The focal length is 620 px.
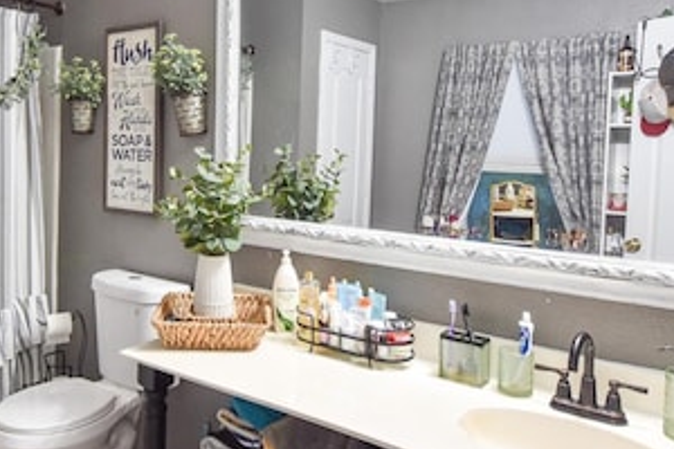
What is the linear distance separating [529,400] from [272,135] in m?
1.05

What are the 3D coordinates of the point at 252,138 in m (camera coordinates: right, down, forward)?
(-0.30, -0.30, 2.13)

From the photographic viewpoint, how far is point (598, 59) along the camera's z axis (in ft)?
5.26

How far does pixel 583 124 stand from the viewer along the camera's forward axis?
163 cm

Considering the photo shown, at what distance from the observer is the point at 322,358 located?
5.98 ft

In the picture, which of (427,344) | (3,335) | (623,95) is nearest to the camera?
(623,95)

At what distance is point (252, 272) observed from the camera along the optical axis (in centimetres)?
220

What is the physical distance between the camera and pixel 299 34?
1982 mm

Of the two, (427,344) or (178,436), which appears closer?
(427,344)

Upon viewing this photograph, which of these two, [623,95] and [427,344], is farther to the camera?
[427,344]

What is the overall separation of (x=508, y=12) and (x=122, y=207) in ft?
5.30

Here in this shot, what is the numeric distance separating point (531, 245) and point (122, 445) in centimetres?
159

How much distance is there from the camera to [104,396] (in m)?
2.18

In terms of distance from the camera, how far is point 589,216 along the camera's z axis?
5.44 ft

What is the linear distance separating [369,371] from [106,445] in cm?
110

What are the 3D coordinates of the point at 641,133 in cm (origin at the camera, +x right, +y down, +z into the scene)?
(66, -22, 158)

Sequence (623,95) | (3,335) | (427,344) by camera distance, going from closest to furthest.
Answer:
(623,95) → (427,344) → (3,335)

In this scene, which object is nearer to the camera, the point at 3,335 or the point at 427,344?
the point at 427,344

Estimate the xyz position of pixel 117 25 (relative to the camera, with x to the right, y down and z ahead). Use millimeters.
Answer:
(-912, -828, 2378)

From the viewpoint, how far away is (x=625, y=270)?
1.62 m

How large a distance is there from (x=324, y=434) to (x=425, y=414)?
0.34 meters

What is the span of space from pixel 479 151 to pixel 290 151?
598 mm

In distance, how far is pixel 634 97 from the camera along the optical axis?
5.18 ft
